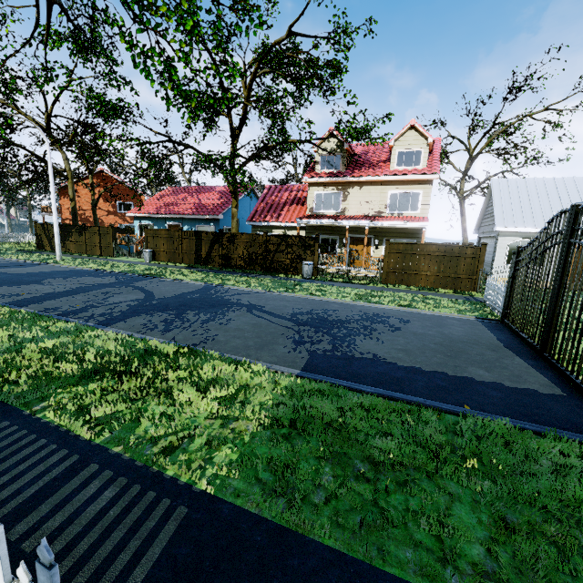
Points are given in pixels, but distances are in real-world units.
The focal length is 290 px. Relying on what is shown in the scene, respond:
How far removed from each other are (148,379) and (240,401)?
5.35 feet

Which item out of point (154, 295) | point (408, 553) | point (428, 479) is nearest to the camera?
point (408, 553)

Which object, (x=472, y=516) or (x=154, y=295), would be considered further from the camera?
(x=154, y=295)

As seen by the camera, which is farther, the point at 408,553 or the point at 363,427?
the point at 363,427

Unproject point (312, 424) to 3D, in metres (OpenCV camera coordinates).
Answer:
(0.28, 1.75, 3.86)

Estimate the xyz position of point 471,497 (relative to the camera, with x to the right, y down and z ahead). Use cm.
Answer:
(178, 204, 289)

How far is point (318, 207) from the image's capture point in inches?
814

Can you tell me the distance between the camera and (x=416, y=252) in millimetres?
15062

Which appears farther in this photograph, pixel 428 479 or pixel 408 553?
pixel 428 479

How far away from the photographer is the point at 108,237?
23.5 metres

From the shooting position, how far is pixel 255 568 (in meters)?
2.14

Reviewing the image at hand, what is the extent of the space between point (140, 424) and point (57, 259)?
22.7 metres

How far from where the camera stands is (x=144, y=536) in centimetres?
233

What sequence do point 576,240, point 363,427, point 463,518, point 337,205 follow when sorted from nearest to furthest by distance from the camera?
point 463,518
point 363,427
point 576,240
point 337,205

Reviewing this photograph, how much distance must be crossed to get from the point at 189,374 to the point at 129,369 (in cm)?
121

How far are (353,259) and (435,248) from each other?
6.29m

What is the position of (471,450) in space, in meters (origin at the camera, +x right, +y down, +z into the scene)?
(2.22, 1.96, 3.59)

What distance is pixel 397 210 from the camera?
18.8 meters

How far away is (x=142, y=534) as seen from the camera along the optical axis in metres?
2.35

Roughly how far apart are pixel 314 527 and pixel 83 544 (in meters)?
1.82

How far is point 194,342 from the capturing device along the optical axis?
687 cm

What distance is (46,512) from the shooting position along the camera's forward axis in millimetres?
2486

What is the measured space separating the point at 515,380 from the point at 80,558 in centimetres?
687
